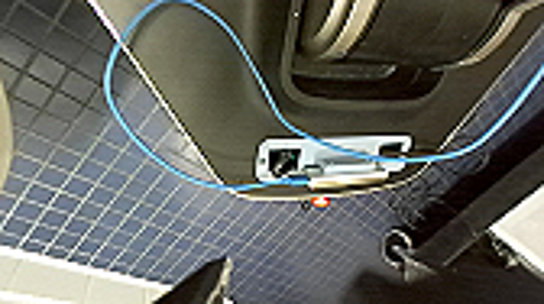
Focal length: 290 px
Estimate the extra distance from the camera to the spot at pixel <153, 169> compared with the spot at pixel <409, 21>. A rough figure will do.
433 mm.
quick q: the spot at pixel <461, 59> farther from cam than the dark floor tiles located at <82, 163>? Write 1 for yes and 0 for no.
0
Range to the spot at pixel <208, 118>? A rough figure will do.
305 mm.
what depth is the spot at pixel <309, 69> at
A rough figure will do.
353 mm.
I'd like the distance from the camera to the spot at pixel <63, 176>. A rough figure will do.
600 mm.
